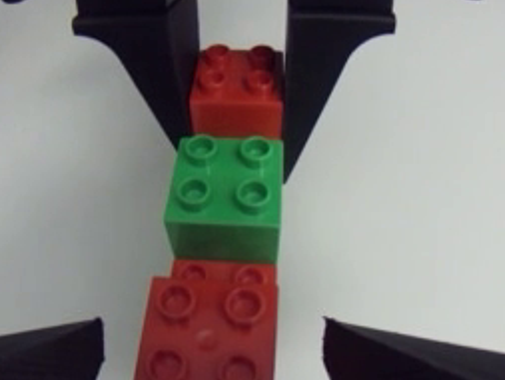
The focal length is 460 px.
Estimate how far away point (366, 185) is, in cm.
27.1
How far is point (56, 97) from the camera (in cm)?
34.8
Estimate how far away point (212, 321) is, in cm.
12.0
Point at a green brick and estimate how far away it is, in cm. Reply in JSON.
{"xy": [222, 217], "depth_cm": 12.1}
